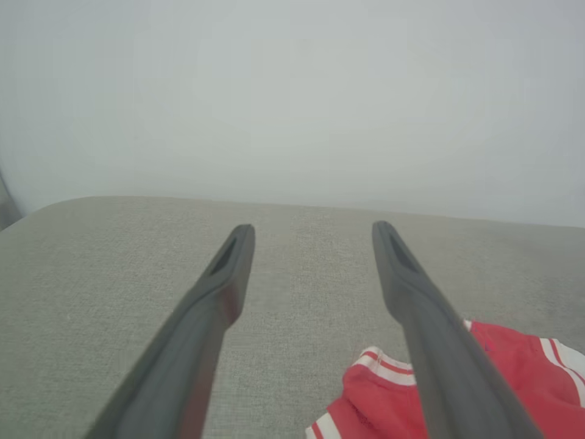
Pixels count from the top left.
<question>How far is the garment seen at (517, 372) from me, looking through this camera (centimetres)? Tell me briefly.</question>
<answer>Around 24.1 cm.</answer>
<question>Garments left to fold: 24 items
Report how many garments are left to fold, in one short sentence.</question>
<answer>There are 24 items left to fold.</answer>
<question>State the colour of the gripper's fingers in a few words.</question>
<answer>Dark grey</answer>
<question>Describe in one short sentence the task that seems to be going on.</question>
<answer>The gripper seems to be getting ready to handle or fold a piece of clothing.</answer>
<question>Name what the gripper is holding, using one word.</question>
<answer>Nothing</answer>
